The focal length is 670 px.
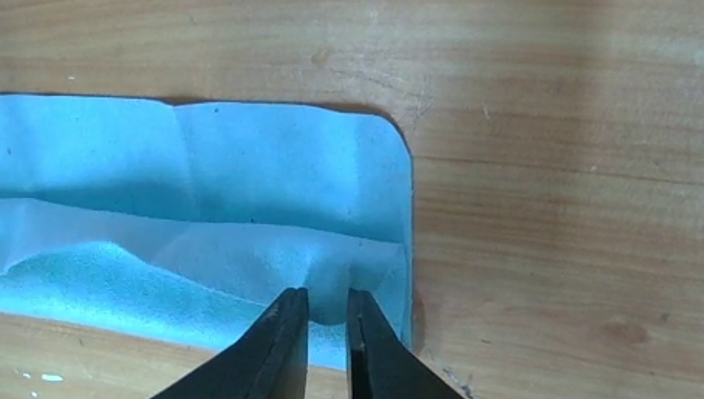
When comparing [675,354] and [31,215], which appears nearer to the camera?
[675,354]

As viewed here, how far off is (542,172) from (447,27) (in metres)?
0.036

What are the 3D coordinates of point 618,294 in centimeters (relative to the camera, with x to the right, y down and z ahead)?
(5.8, 2.1, 14.3)

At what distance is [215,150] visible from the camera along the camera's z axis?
16.2 cm

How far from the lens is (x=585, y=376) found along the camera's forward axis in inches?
6.02

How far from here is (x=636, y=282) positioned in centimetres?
14.1

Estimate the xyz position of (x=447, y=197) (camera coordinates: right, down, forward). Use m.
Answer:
(0.021, 0.000, 0.147)

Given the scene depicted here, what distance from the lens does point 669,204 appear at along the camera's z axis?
0.133 m

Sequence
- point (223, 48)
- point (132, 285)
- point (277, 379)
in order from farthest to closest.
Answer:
point (132, 285), point (223, 48), point (277, 379)

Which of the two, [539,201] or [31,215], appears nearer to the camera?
[539,201]

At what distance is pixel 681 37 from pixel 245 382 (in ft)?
0.320

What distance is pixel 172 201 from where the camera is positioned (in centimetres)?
17.1

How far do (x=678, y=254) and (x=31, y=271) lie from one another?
0.542 ft

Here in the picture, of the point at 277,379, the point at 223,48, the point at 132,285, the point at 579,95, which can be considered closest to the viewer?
the point at 277,379

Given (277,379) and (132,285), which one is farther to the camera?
(132,285)

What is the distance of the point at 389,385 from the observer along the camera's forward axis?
8.9 centimetres

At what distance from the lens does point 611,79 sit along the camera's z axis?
0.419ft

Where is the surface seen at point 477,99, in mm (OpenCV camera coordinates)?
(26, -20, 137)

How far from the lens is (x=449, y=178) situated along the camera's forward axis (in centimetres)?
14.6

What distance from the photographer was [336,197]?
155 millimetres

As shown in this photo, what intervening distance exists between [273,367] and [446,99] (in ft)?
0.227

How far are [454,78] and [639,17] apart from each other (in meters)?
0.036
